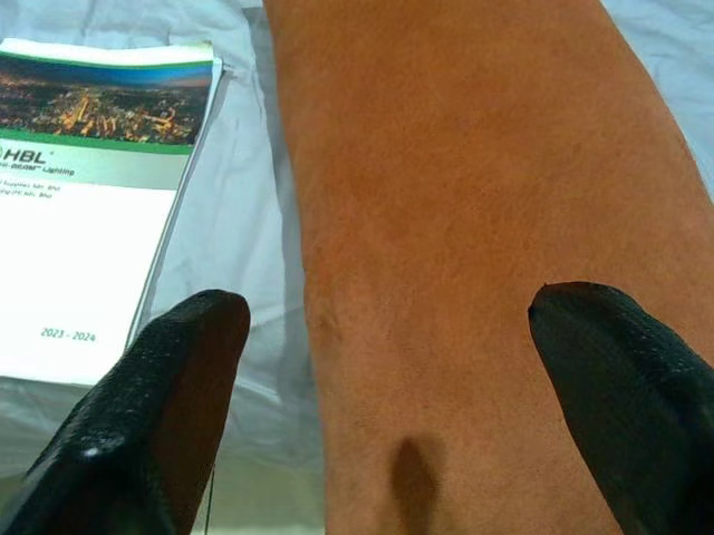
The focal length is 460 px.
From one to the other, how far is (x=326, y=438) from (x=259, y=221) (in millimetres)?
177

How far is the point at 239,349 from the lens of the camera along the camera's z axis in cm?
9.9

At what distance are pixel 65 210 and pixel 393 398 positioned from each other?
0.29 meters

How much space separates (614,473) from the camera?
73 mm

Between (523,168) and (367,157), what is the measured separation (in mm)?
75

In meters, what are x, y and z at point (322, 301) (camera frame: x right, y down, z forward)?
(-0.018, 0.014, 0.202)

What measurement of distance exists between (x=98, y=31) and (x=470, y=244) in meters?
0.41

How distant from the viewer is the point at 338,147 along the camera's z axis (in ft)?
0.76

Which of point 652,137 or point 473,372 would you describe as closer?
point 473,372

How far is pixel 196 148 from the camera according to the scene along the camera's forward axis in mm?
346

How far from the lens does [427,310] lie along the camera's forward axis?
18.7 cm

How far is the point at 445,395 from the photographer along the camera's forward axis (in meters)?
0.17

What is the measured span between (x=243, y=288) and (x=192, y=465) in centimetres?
24.2

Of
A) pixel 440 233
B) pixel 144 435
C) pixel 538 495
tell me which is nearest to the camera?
pixel 144 435

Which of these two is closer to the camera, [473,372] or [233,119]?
[473,372]

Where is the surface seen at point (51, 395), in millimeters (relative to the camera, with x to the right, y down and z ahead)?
(-202, 81, 291)

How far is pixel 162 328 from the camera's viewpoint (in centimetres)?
7.5

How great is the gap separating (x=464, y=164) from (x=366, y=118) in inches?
2.31

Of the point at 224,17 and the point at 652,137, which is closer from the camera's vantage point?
the point at 652,137

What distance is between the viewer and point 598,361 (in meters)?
0.07

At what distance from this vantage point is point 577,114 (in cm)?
22.4

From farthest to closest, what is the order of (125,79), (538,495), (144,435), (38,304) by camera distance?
(125,79) → (38,304) → (538,495) → (144,435)

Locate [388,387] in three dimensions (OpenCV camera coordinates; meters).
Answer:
(0.010, 0.046, 0.178)
